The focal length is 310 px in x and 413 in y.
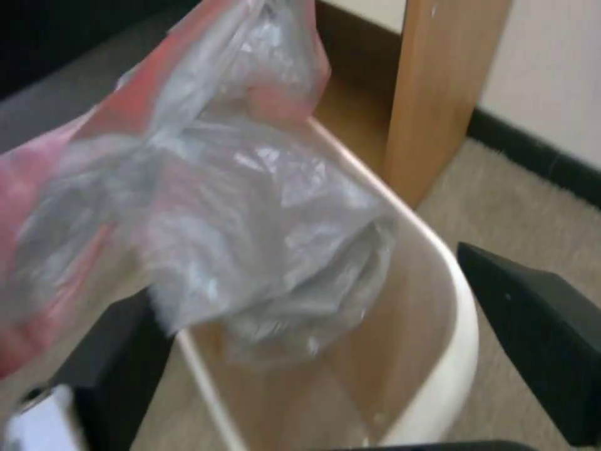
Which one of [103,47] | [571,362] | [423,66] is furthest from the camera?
[103,47]

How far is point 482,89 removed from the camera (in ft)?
1.984

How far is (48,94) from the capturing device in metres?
0.498

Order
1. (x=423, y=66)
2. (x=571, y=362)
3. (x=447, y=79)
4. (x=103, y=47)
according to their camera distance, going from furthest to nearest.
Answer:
(x=103, y=47)
(x=447, y=79)
(x=423, y=66)
(x=571, y=362)

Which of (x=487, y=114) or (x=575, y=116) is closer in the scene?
(x=575, y=116)

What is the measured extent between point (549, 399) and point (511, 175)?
62.6 centimetres

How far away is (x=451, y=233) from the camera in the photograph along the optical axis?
1.801ft

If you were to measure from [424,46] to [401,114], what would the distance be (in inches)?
2.39

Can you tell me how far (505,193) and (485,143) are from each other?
0.353 feet

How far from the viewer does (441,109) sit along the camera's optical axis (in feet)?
1.549

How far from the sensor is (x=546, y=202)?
55.2cm

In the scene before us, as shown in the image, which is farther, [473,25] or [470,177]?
[470,177]

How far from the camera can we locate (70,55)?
0.503 metres

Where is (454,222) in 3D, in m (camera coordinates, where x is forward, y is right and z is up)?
(0.560, 0.282, 0.006)

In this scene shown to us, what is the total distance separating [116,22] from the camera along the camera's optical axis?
21.11 inches

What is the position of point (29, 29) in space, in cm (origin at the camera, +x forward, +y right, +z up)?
(45.3, -41.0, 22.3)

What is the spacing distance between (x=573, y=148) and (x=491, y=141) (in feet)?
0.442

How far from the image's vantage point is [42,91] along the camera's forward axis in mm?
491

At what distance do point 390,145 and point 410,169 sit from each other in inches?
3.57

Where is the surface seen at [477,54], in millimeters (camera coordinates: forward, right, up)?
(499, 293, 215)

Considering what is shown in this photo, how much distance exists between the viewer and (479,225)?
0.550m

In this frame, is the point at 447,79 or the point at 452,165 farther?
the point at 452,165

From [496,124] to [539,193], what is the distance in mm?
130
